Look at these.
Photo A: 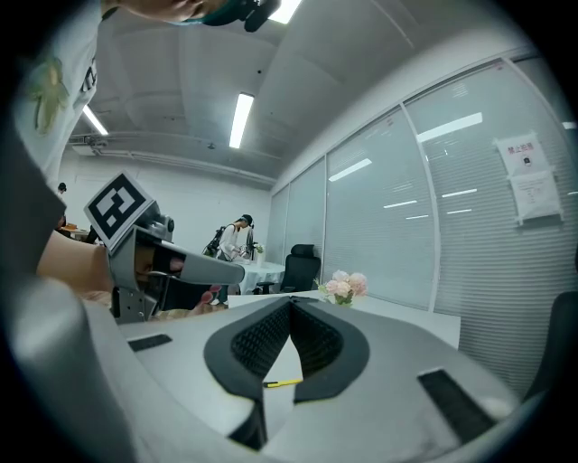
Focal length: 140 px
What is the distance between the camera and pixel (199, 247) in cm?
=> 290 centimetres.
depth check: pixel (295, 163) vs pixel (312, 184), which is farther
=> Pixel (295, 163).
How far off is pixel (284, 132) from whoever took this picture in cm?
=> 272 centimetres.
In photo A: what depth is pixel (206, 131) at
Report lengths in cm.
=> 256 centimetres.
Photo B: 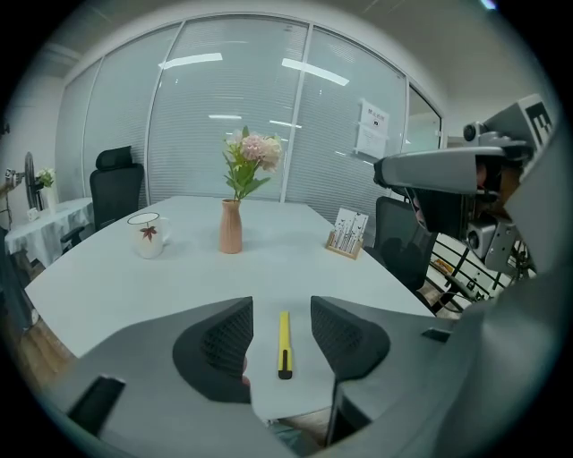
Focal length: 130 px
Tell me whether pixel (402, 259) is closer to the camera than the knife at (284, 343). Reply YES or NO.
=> NO.
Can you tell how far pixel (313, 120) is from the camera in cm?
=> 82 centimetres.
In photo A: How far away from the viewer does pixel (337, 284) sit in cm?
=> 39 centimetres.
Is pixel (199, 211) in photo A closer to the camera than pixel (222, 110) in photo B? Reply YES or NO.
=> NO.
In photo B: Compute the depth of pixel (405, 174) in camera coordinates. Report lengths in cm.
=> 7 centimetres.
